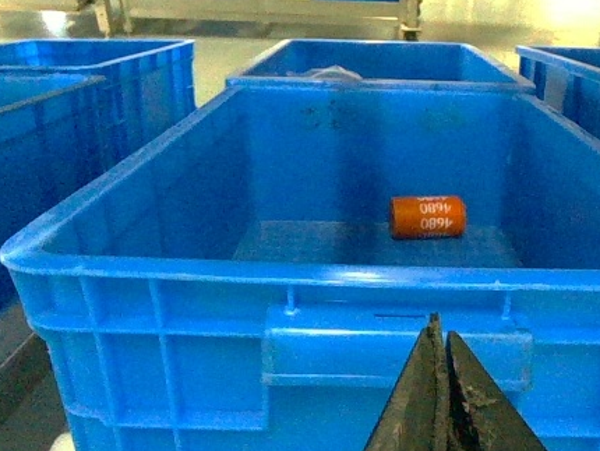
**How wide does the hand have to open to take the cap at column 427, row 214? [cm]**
I'd estimate 5 centimetres.

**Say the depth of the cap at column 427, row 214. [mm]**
It's roughly 600 millimetres from the lens.

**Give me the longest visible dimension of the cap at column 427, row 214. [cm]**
8 centimetres, roughly.

